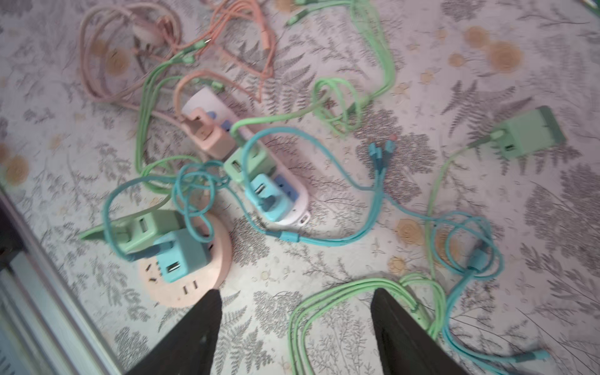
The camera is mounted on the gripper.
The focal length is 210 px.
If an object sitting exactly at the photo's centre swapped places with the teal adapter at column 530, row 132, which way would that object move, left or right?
Right.

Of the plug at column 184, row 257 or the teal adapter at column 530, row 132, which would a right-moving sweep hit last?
The teal adapter.

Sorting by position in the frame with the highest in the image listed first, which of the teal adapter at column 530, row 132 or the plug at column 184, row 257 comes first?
The teal adapter.

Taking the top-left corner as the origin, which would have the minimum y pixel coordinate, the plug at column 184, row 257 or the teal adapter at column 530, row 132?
The teal adapter.

